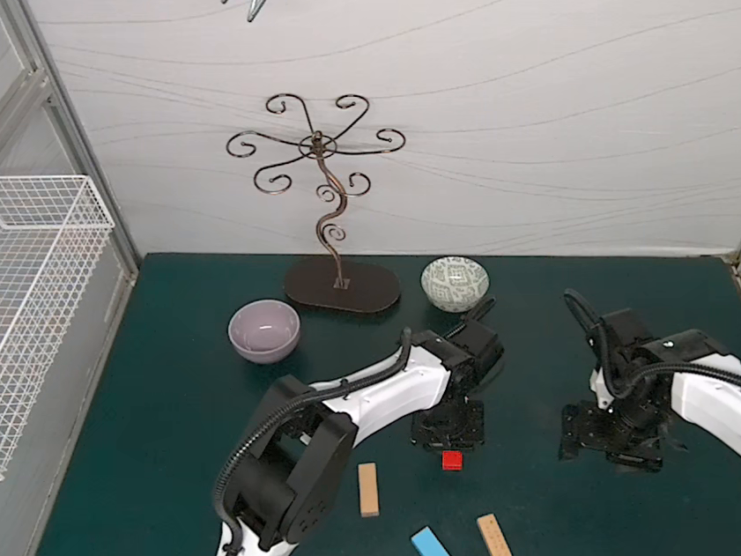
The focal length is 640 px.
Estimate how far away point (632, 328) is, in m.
0.730
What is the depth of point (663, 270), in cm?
124.7
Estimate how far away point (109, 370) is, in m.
1.092
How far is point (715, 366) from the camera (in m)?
0.602
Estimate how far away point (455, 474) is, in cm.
95.4
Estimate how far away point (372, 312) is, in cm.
115.0
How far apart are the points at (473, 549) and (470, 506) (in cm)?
6.5
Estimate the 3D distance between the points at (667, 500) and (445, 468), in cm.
32.3
